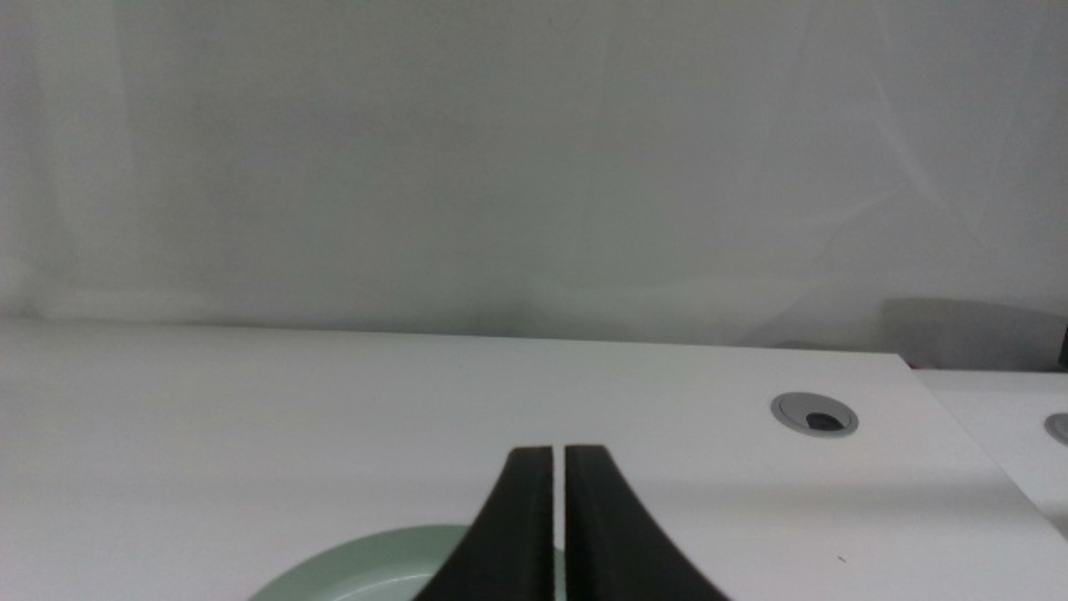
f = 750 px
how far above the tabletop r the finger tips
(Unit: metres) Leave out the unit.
0.193
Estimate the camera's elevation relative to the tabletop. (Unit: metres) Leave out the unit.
0.269
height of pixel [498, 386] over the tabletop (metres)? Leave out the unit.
0.000
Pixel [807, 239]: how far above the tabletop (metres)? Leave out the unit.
0.083
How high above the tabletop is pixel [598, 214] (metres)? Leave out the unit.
0.101
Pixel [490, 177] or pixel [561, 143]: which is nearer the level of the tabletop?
pixel [490, 177]
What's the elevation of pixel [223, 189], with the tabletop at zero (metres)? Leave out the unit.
0.111
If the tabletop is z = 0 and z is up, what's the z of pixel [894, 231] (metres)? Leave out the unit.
0.092
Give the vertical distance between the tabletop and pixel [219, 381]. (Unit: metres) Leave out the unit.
0.000
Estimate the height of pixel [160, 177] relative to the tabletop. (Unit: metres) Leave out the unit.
0.119
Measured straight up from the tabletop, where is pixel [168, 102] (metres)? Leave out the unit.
0.172
